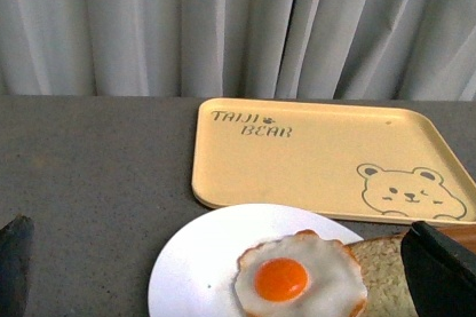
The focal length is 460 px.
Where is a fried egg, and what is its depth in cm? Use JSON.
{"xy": [298, 284], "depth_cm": 34.8}
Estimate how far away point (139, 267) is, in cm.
40.5
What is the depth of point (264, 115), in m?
0.625
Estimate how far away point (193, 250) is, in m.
0.388
